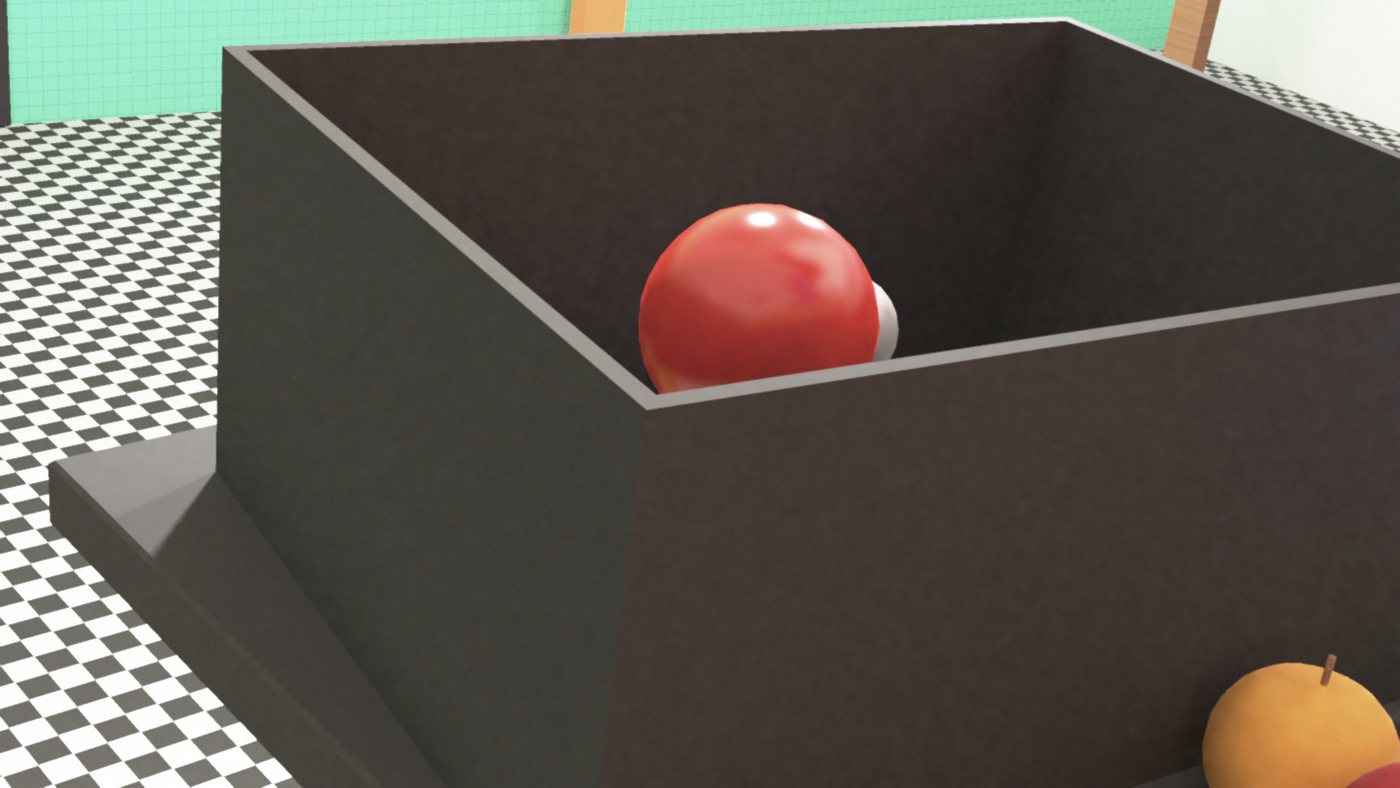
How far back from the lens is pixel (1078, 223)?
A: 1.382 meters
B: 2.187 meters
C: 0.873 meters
C
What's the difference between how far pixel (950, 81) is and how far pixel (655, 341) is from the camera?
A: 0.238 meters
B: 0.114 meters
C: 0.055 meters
A
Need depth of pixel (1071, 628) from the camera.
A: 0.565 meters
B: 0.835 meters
A
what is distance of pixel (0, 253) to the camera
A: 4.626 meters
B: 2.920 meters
B
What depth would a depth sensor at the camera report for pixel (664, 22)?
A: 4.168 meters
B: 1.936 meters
A
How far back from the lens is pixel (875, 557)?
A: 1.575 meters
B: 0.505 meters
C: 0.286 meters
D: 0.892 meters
B
